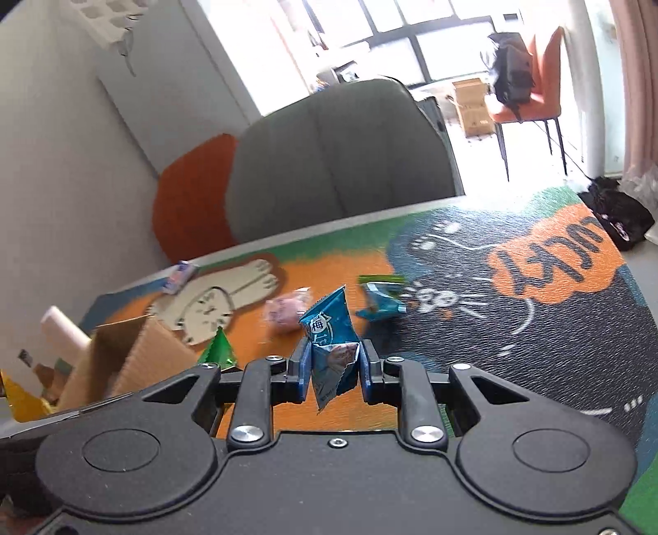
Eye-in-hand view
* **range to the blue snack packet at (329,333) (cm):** 13.4
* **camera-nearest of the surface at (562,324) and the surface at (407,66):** surface at (562,324)
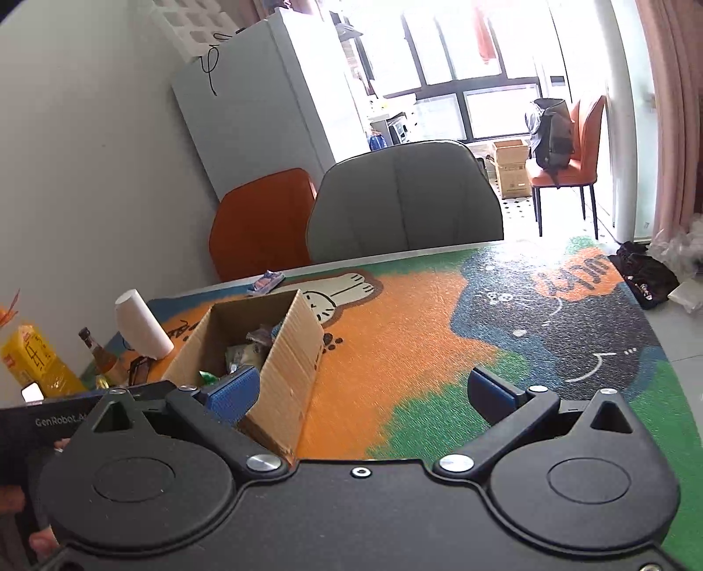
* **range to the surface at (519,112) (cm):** 247.3
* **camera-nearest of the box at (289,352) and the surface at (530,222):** box at (289,352)
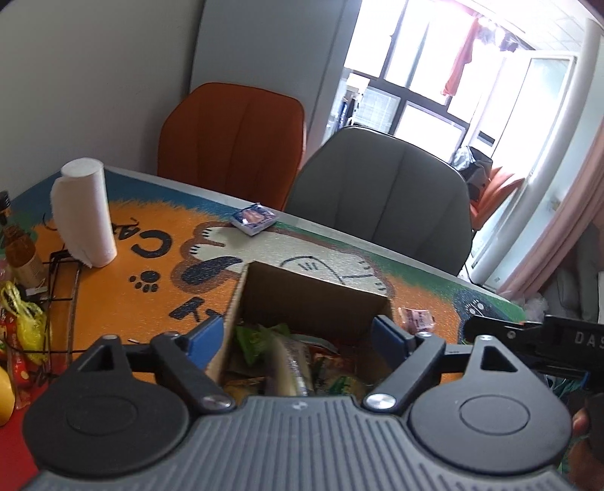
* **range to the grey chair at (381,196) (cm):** 66.0
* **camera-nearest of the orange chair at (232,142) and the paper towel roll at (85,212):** paper towel roll
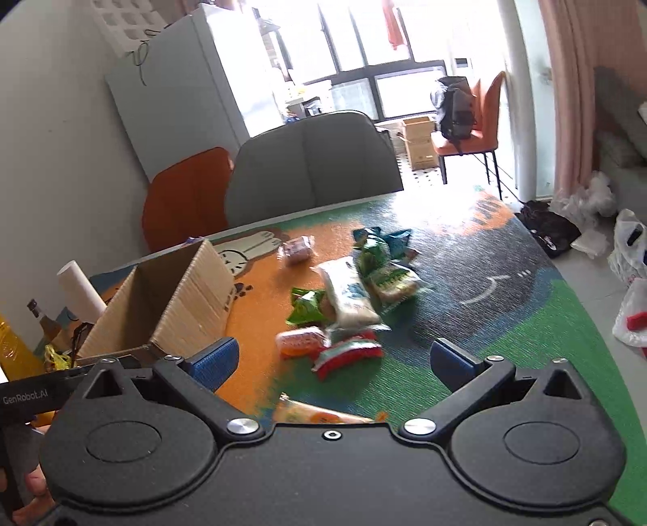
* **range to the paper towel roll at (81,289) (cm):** 45.0
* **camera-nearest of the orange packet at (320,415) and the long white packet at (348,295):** orange packet
